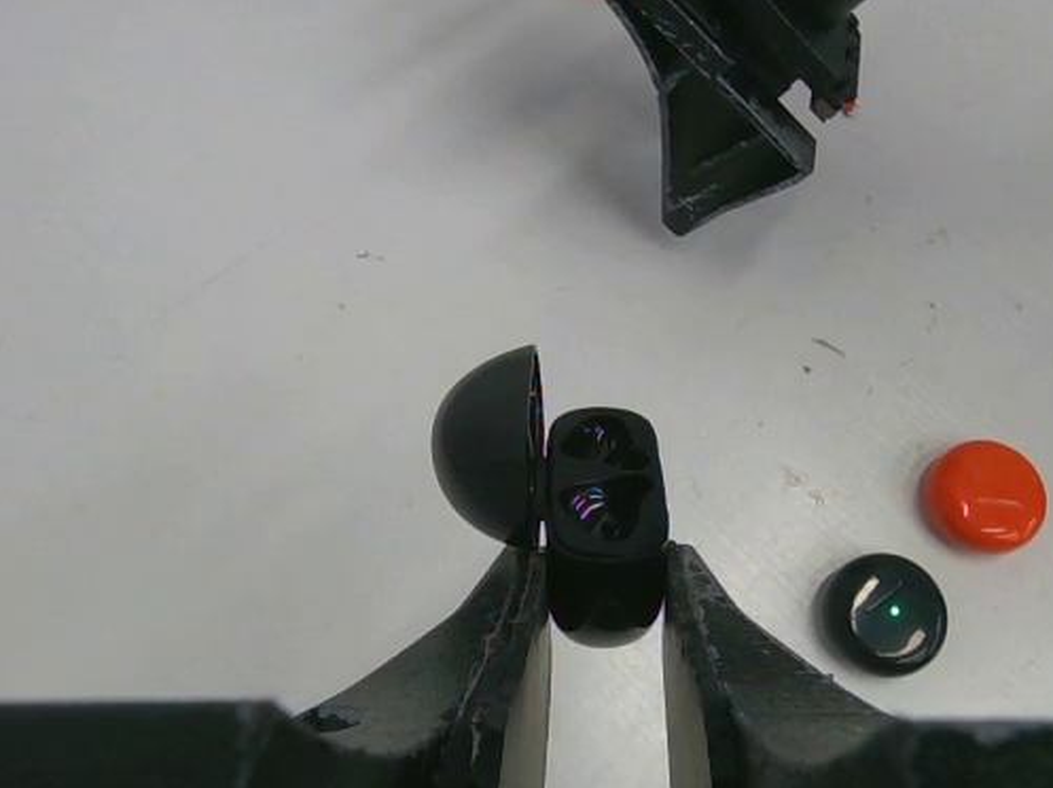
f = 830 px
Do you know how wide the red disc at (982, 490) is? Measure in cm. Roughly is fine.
Approx. 5 centimeters
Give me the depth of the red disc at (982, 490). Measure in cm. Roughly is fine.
Approx. 34 centimeters
